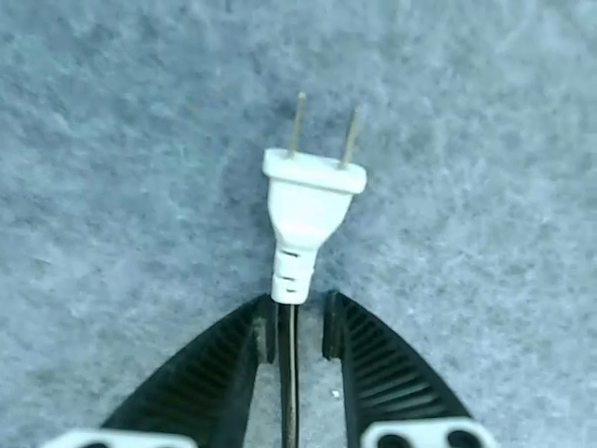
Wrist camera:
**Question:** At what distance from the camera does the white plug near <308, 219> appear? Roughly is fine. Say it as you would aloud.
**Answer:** ten centimetres

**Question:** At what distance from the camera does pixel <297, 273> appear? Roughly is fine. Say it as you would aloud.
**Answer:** eleven centimetres

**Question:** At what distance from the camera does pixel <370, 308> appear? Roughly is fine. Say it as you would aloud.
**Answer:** twelve centimetres

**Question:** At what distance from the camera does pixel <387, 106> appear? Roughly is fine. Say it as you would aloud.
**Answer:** ten centimetres

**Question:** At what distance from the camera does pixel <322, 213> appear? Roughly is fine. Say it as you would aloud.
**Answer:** ten centimetres

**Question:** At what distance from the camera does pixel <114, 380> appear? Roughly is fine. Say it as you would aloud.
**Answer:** thirteen centimetres

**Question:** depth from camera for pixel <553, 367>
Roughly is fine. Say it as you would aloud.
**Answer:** thirteen centimetres

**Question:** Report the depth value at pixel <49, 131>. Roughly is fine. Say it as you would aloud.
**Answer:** ten centimetres

